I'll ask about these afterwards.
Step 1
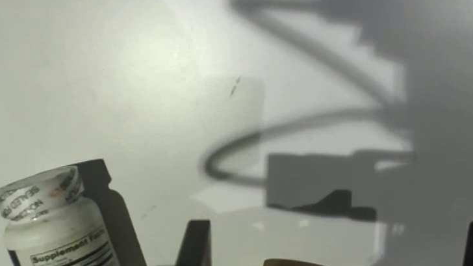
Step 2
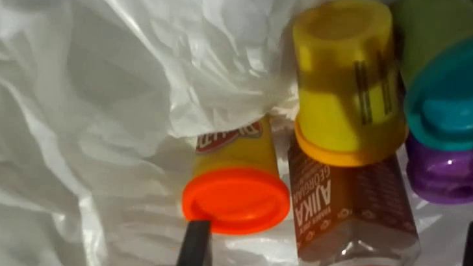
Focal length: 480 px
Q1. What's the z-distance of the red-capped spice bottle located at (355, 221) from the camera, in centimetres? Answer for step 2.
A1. 19.8

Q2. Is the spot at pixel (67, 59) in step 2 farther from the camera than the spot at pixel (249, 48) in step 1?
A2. no

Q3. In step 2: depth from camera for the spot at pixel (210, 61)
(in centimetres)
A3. 19.5

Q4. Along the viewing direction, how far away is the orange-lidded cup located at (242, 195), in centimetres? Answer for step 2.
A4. 21.4

